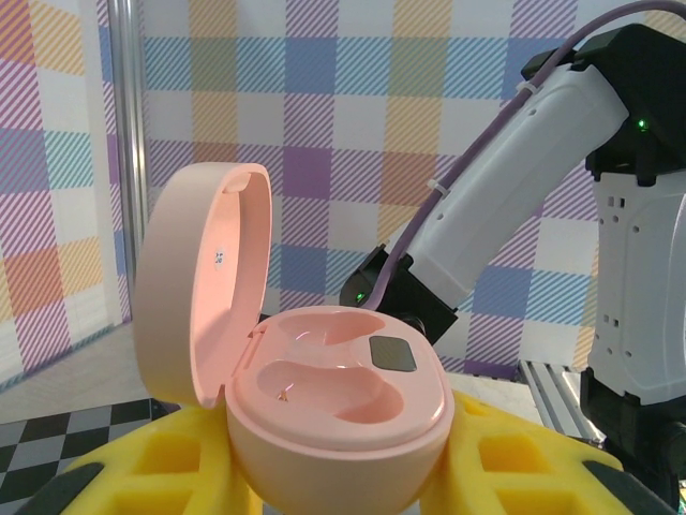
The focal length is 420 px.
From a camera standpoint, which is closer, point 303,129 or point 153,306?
point 153,306

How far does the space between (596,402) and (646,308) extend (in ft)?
0.383

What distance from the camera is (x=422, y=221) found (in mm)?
305

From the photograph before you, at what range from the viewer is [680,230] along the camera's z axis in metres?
0.305

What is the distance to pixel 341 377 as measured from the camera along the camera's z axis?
2.99 inches

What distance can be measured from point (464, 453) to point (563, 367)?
0.762 metres

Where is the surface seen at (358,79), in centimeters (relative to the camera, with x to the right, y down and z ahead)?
(3.5, -29.4, 68.9)

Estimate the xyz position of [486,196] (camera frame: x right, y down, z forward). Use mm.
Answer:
(100, -42, 282)

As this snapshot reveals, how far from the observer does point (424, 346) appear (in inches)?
3.46

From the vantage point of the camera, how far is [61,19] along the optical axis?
63.2cm

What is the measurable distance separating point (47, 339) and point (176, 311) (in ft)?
2.477

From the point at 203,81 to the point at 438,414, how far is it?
800 mm

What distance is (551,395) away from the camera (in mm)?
623

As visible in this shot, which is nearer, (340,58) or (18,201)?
(18,201)

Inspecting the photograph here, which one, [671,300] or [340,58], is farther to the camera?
[340,58]

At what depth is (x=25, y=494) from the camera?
13.86 inches

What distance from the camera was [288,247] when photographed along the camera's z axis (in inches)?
30.78
